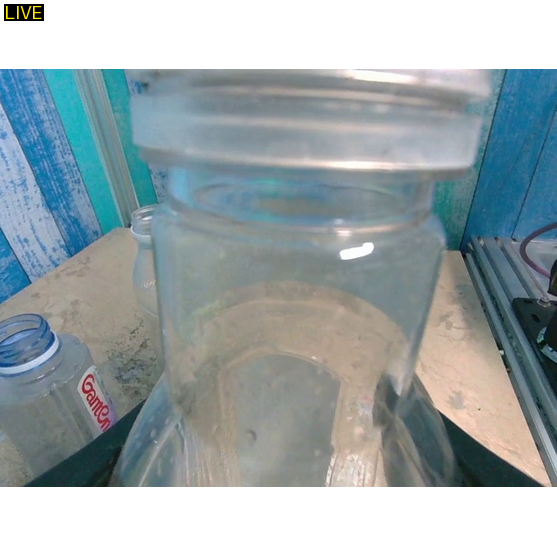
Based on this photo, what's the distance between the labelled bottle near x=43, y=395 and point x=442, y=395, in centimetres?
34.1
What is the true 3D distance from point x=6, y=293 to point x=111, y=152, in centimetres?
34.7
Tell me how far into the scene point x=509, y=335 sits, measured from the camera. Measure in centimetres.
42.7
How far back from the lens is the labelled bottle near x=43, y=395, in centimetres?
17.9
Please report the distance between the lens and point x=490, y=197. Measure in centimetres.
59.2
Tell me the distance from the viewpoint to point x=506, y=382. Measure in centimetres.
35.5
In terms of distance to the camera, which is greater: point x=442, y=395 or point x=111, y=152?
point x=111, y=152
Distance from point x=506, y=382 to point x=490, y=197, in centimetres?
37.0
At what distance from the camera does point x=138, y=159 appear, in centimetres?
72.8
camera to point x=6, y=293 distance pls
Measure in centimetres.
54.9
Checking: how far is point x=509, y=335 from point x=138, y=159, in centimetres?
74.4
